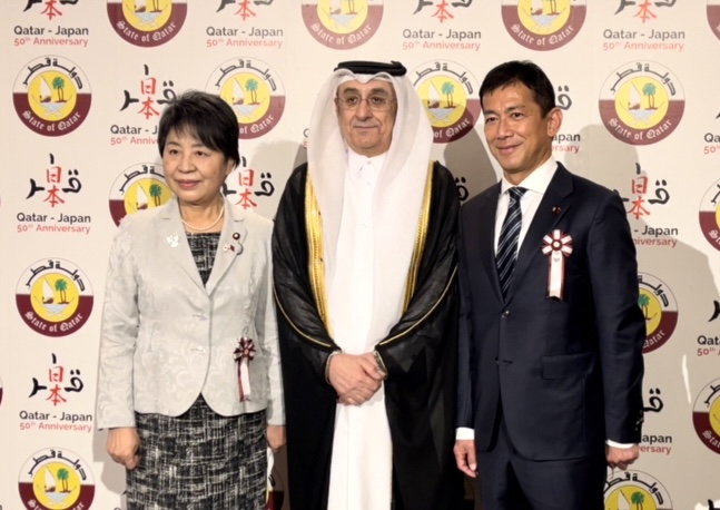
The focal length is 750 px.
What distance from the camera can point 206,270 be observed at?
224 centimetres

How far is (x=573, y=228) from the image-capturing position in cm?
212

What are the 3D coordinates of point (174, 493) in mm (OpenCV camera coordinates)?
(-543, 697, 2178)

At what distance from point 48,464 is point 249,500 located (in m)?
1.43

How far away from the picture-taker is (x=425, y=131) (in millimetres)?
2523

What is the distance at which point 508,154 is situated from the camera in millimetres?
2244

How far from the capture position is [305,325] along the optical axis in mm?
2377

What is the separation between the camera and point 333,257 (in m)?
2.49

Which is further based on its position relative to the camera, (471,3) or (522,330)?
(471,3)

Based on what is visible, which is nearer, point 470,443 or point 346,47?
point 470,443

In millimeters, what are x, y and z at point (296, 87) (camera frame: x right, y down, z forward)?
(-267, -704, 3137)

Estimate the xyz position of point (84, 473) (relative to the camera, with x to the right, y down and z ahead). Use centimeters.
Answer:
(-121, 96, 326)

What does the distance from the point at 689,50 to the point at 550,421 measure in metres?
1.78

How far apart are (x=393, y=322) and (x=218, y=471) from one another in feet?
2.34

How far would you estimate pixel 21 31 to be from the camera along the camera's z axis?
3209mm

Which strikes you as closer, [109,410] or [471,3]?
[109,410]

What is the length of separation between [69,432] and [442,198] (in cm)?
197

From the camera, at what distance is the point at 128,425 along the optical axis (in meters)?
2.21

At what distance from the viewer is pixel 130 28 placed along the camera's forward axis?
3.17m

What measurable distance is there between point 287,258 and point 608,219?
0.99 metres

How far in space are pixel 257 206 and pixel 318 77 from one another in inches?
23.7
